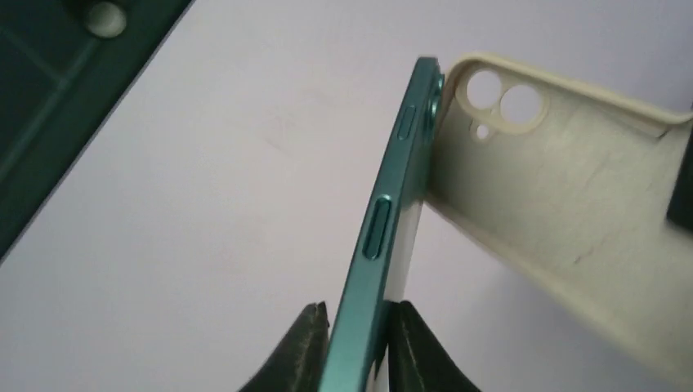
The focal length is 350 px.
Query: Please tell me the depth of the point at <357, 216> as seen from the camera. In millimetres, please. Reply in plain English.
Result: The range from the camera to the point at <357, 216> is 431 mm.
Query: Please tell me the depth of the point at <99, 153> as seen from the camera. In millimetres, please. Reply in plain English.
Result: The range from the camera to the point at <99, 153> is 515 mm.
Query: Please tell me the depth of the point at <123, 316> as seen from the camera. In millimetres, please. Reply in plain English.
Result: The range from the camera to the point at <123, 316> is 494 mm.
